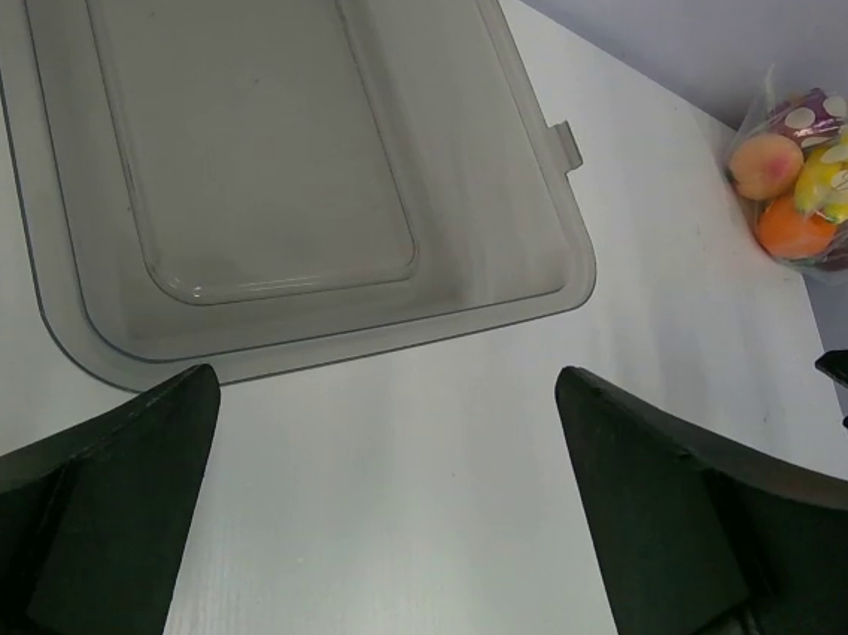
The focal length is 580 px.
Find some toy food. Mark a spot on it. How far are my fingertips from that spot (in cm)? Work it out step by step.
Where the fingertips would meet: at (391, 385), depth ≈ 14.9 cm
Toy food: at (765, 166), depth ≈ 67.5 cm
Forward = object depth - fingertip depth = 67.5 - 14.9 = 52.6 cm
Right of the fingertips ≈ 43.2 cm
Down from the fingertips ≈ -18.7 cm
Straight-line distance = √(forward² + right² + down²) = √(52.6² + 43.2² + (-18.7)²) = 70.6 cm
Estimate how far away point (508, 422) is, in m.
0.40
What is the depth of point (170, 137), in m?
0.34
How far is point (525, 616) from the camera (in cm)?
36.0
